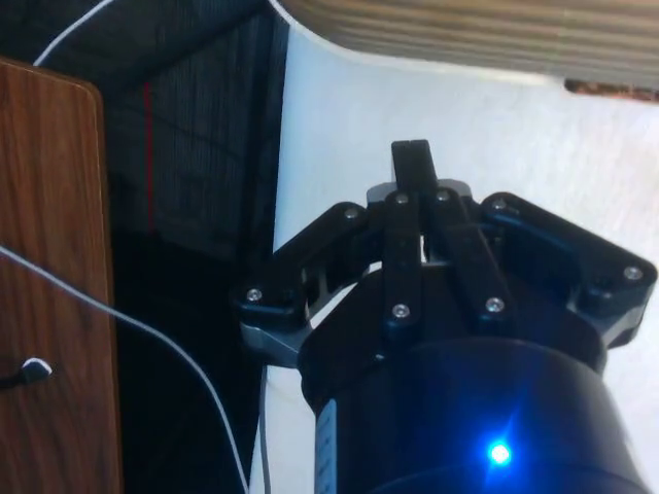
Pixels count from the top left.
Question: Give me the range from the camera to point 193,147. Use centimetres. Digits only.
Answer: 144.8

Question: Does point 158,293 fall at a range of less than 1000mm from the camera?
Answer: no

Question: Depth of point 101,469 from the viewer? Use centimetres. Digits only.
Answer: 92.6

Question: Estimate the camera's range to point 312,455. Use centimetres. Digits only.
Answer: 70.8

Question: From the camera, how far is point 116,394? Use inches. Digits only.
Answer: 32.5

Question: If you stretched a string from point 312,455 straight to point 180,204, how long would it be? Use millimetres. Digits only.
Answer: 988

